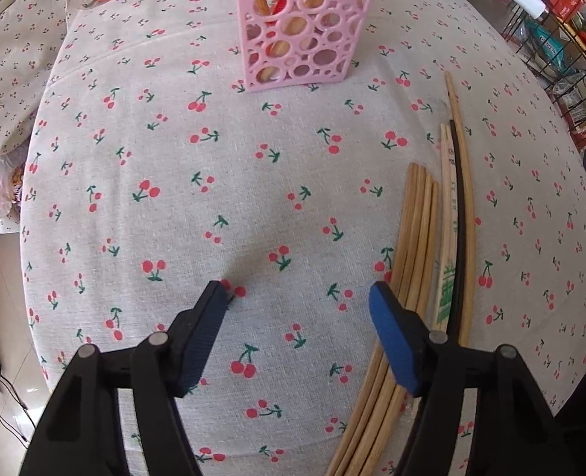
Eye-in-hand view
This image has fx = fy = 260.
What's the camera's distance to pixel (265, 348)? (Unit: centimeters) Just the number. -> 11.9
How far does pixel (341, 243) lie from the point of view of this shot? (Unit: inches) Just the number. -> 5.2
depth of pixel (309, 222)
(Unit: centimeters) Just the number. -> 13.3
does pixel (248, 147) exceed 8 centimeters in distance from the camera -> Yes.
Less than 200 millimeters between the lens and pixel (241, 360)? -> Yes.
